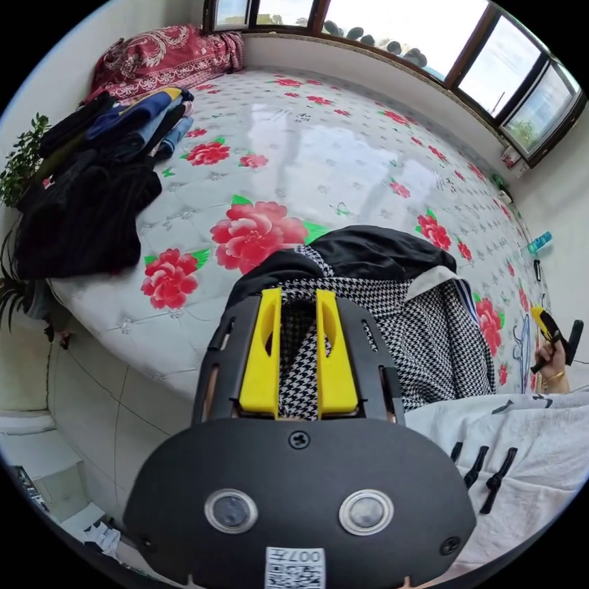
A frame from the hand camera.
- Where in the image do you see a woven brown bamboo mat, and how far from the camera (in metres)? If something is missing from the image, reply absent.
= absent
- Given point <406, 253> and the mattress at <302, 143>, return the one farther from the camera. If something is missing from the image, reply absent.
= mattress at <302, 143>
- Give the pixel coordinates of any jacket. If something is missing from the image, reply absent.
= <411, 312>
